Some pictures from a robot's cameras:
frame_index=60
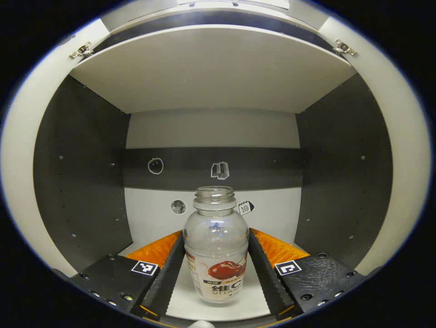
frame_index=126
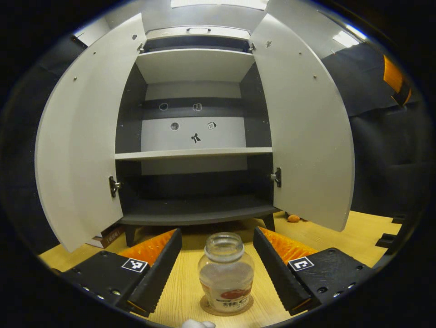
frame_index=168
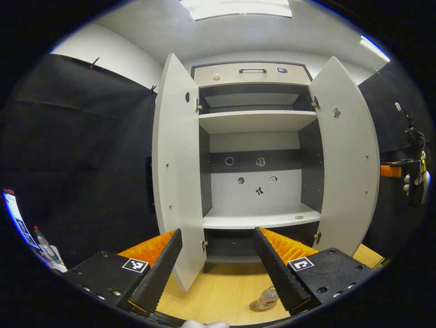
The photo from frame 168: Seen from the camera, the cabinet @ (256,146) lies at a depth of 699 mm.
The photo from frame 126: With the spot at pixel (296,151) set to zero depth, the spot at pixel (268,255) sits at -209 mm.
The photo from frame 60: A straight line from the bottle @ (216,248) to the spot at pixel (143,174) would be 291 mm long.
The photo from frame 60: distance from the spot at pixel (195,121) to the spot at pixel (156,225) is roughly 310 mm
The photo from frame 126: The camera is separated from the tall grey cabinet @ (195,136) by 630 mm.
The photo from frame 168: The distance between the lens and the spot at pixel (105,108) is 630 mm.
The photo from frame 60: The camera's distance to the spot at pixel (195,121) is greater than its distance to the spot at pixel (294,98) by 71 mm.
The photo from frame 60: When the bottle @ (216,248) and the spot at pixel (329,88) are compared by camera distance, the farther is the spot at pixel (329,88).
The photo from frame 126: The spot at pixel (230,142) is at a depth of 663 mm.
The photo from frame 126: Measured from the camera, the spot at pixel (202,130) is 634 mm away.
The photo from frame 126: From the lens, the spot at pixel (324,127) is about 210 mm away.
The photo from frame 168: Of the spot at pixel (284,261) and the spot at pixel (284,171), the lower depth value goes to the spot at pixel (284,261).
